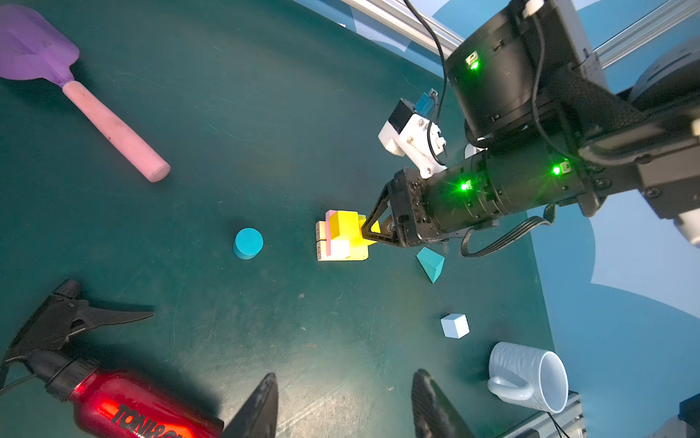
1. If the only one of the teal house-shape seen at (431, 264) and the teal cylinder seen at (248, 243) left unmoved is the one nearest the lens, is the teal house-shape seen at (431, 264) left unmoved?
no
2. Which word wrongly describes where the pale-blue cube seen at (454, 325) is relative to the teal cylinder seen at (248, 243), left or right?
left
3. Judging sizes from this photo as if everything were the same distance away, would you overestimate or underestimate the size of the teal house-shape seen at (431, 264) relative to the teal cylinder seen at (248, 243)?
underestimate
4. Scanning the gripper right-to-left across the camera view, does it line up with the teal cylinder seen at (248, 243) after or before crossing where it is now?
after
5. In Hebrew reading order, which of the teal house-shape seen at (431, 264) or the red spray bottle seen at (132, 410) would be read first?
the teal house-shape
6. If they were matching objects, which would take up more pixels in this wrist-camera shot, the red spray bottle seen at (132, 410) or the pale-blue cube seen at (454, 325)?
the red spray bottle
